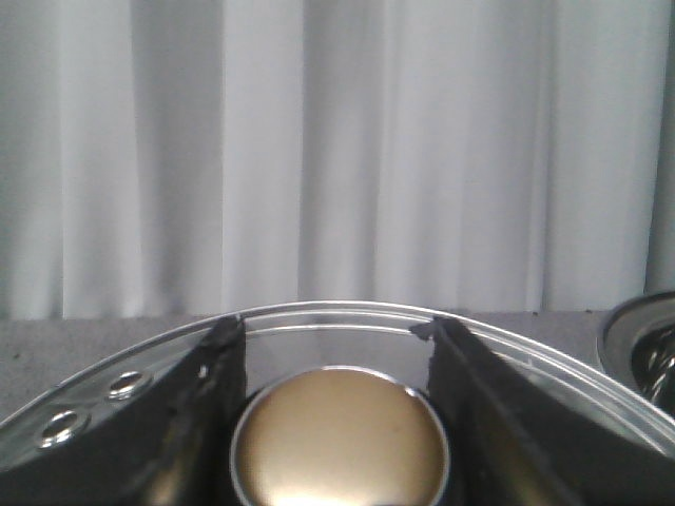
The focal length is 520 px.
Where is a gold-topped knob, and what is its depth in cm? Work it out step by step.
Location: (331, 436)
Opposite edges: (234, 435), (444, 435)
Span in the image = 444 - 234 = 210 px
Real span ≈ 3.7 cm
Depth = focal length × real span / span in the image = 520 × 3.7 / 210 = 9.2 cm
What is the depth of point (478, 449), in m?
0.085
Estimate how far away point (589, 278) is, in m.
0.628
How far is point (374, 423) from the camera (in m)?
0.093
